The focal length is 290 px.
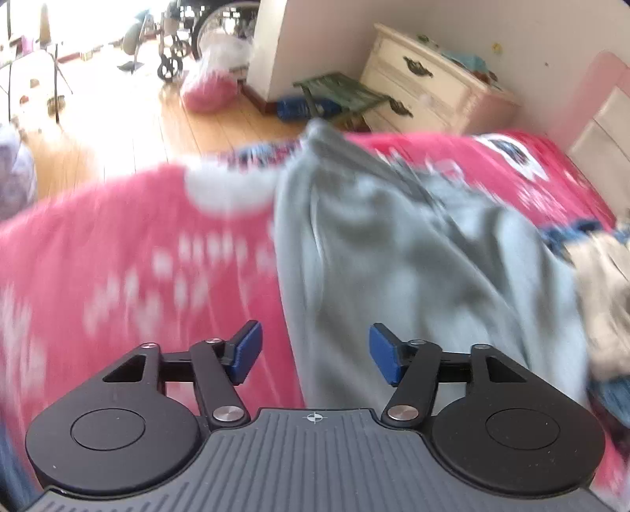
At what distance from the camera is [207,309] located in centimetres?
19.3

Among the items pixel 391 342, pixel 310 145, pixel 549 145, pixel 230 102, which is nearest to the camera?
pixel 391 342

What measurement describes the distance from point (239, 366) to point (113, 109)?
152.8 cm

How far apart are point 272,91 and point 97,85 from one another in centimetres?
113.0

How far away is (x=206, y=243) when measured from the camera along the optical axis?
0.718 ft

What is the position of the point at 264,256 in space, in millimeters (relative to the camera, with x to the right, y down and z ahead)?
(-40, -1, 226)

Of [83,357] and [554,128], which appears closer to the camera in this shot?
[83,357]

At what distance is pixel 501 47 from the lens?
81.8 centimetres

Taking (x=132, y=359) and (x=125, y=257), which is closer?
(x=132, y=359)

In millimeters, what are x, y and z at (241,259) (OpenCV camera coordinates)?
(-56, 1, 220)

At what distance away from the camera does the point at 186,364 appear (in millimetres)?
84

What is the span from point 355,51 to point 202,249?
1264 millimetres

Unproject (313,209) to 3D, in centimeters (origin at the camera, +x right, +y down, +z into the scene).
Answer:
(-0.2, -4.0, 24.4)

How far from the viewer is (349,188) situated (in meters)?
0.268

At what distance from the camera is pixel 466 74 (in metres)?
0.701

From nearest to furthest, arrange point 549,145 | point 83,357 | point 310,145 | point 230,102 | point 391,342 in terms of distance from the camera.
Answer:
point 391,342 → point 83,357 → point 310,145 → point 549,145 → point 230,102

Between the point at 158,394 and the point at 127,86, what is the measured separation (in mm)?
1774

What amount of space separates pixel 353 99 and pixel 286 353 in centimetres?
92.9

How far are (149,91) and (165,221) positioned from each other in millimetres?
1441

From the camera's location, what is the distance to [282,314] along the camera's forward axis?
205mm

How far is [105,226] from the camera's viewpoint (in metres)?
0.197

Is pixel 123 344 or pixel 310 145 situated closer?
pixel 123 344

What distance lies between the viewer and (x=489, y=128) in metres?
0.865
